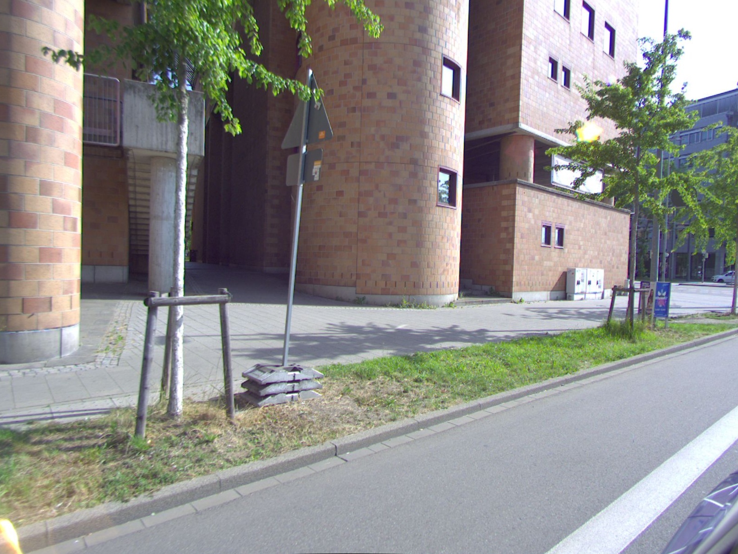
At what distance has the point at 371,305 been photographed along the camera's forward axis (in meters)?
13.3

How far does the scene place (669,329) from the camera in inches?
466

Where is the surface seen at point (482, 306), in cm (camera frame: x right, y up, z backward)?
(362, -90, -1487)

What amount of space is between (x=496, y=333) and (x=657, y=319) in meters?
5.56

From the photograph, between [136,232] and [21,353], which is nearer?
[21,353]

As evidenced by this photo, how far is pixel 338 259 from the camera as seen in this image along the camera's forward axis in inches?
546

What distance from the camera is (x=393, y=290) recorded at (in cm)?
1374

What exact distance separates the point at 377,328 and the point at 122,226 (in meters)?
8.82

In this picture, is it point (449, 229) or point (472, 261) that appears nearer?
point (449, 229)

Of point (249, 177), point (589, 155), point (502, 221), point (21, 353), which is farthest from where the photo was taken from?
point (249, 177)

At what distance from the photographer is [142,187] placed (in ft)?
42.1

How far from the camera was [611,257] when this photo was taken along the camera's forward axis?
2384 centimetres

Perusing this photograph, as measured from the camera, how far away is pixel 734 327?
12753 millimetres

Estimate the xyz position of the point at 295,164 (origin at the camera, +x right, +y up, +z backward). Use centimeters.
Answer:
(-79, 116, -490)

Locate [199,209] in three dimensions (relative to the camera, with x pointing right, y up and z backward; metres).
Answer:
(-16.83, 6.40, -44.67)

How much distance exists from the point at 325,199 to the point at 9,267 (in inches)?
374

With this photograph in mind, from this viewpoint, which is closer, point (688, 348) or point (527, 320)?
point (688, 348)

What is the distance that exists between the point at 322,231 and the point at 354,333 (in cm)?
626

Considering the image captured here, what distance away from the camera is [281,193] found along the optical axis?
19539 millimetres

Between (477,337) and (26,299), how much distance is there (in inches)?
284

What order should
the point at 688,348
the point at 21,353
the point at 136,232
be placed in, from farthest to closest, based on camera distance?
the point at 136,232, the point at 688,348, the point at 21,353

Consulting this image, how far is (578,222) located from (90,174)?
1934 centimetres

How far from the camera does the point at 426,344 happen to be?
26.0 ft
